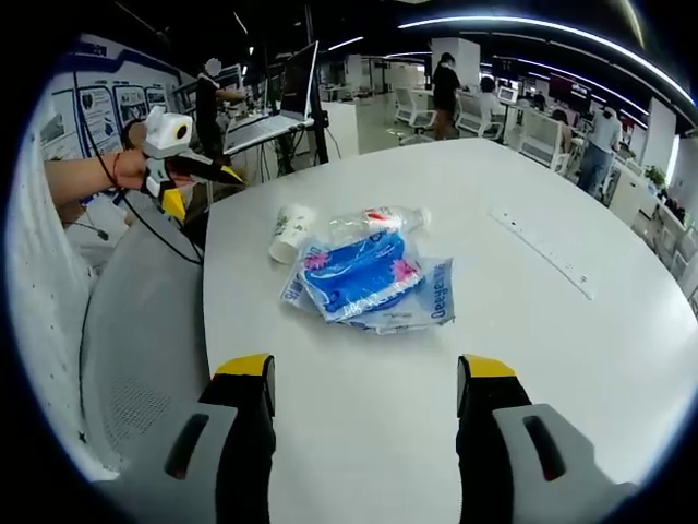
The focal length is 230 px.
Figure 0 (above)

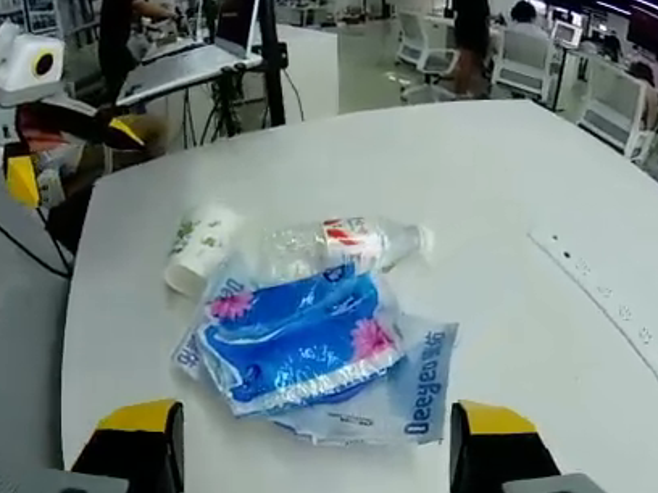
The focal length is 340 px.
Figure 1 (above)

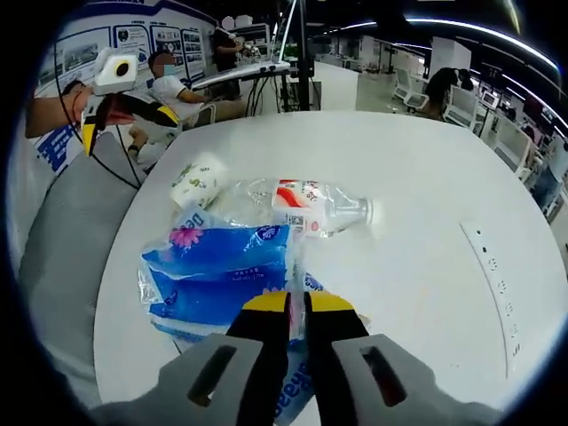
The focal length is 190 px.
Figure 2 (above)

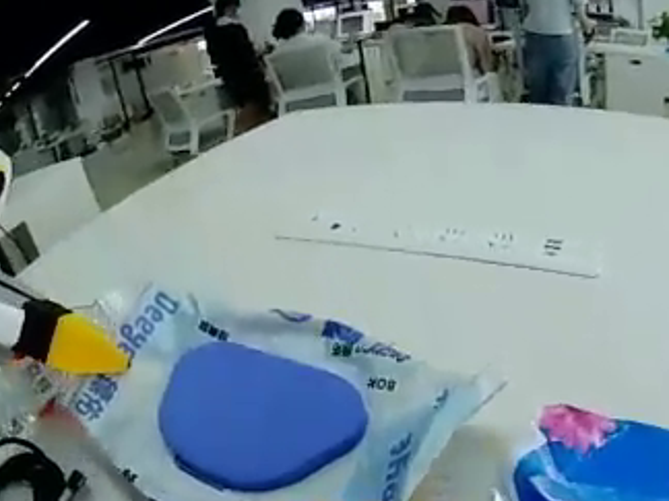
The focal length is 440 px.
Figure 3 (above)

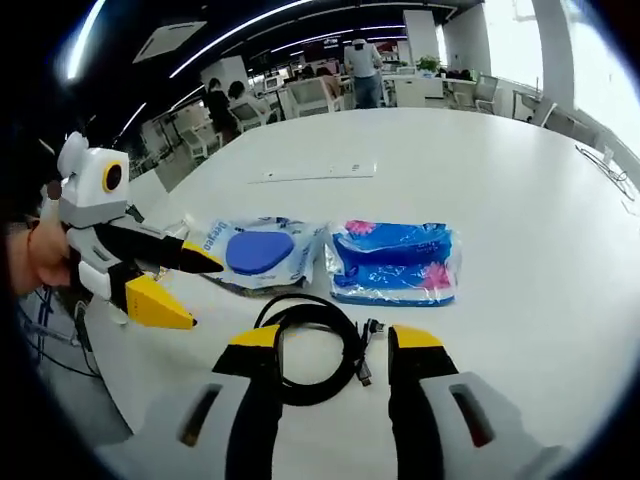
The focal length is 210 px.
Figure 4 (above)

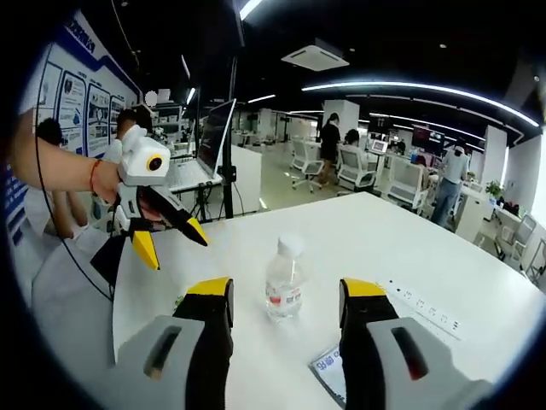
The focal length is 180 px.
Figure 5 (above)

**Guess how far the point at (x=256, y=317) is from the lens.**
27.1cm

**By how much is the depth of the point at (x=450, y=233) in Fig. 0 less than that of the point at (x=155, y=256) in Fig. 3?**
6.1cm

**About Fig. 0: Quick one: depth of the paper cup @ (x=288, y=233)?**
34.0cm

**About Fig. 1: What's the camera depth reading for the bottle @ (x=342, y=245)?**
30.8cm

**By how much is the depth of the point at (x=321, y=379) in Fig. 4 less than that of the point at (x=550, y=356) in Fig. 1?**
11.0cm

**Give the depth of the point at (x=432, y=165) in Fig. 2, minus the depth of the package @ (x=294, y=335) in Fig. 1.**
7.4cm

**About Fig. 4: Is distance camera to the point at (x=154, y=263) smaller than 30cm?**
yep

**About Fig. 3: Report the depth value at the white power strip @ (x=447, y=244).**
34.7cm

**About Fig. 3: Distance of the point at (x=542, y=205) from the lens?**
37.8cm

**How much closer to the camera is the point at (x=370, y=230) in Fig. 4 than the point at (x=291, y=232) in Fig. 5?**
29.0cm

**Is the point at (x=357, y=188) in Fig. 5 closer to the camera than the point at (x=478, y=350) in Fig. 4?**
nope

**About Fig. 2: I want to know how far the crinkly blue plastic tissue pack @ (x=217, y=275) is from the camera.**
12.0cm

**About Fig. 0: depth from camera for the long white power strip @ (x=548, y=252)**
34.4cm

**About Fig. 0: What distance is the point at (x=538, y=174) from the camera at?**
62.6cm

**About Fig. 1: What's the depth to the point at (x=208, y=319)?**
26.1cm

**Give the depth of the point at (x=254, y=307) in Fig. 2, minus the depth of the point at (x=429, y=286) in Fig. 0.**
-17.8cm

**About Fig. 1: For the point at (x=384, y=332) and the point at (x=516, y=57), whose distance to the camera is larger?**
the point at (x=516, y=57)

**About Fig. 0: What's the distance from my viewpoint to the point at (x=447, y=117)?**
278.8cm

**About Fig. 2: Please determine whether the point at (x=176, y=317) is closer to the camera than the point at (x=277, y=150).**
yep

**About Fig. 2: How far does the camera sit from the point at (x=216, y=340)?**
5.2cm

